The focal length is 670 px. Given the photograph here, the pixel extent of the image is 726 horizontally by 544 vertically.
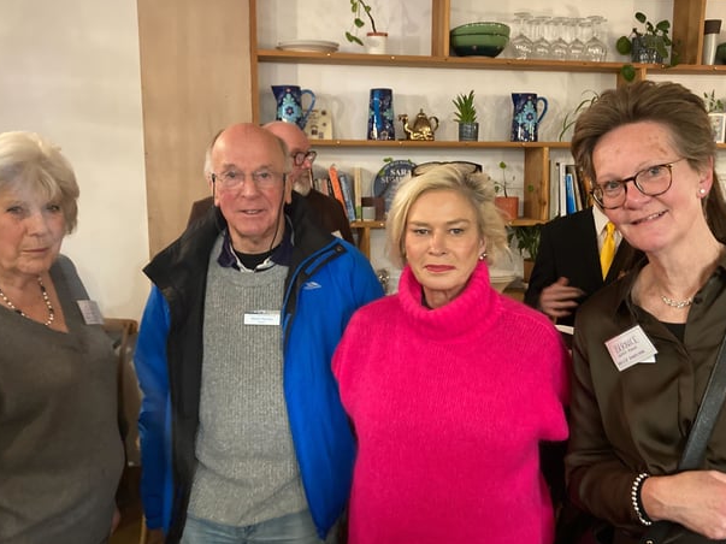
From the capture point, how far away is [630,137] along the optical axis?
1300 millimetres

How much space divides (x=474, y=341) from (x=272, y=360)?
508 mm

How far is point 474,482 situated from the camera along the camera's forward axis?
1415mm

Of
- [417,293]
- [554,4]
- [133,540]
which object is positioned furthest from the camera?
[554,4]

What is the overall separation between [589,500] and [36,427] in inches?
46.1

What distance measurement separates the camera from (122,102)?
3654 millimetres

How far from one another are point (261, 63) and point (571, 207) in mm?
1948

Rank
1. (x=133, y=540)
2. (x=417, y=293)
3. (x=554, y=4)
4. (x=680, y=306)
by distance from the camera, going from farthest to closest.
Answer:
1. (x=554, y=4)
2. (x=133, y=540)
3. (x=417, y=293)
4. (x=680, y=306)

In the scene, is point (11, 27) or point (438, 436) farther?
point (11, 27)

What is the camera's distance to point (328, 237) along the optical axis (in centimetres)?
176

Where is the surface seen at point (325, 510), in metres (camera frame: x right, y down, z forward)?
(-0.09, 0.59, 1.64)

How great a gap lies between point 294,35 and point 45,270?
268 centimetres

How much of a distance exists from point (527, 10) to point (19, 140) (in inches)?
129

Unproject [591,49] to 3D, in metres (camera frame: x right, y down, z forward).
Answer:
(1.34, -1.30, 3.86)

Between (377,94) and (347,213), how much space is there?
69 cm

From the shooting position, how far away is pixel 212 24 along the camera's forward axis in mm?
3528

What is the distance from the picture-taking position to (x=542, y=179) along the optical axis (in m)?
3.84

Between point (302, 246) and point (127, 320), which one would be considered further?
point (127, 320)

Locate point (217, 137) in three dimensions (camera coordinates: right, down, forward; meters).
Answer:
(-0.38, -0.36, 1.80)

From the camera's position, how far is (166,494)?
1.72 metres

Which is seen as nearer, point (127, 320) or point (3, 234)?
point (3, 234)

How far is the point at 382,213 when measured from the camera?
389 centimetres

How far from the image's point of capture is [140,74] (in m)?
3.61
